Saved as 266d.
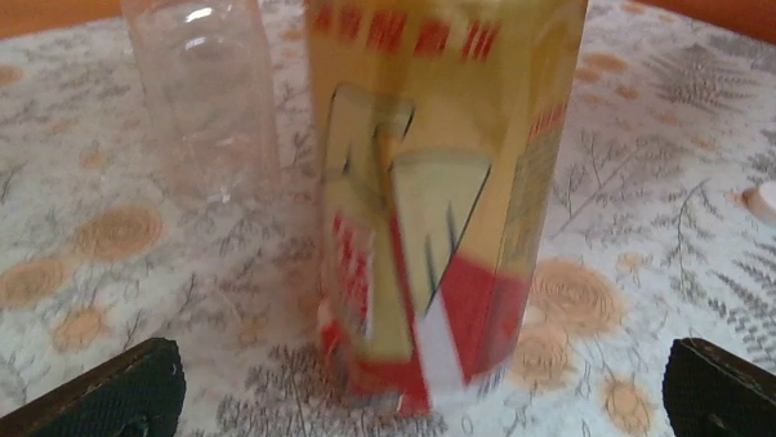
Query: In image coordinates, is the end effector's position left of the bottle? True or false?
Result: false
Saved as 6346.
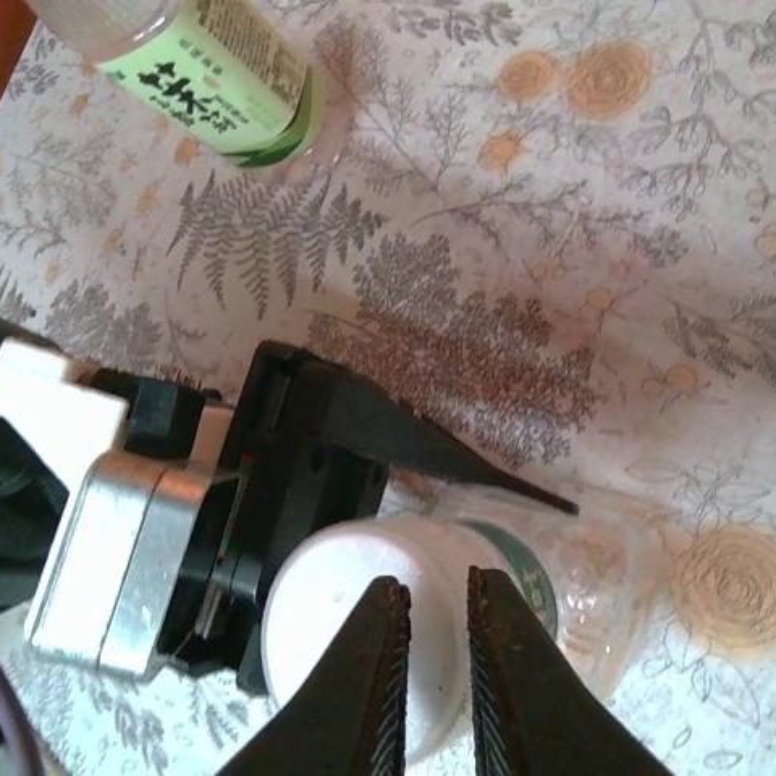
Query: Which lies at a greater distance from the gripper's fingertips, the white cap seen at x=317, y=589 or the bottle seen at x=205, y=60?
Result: the bottle
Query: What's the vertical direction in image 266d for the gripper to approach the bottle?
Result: up
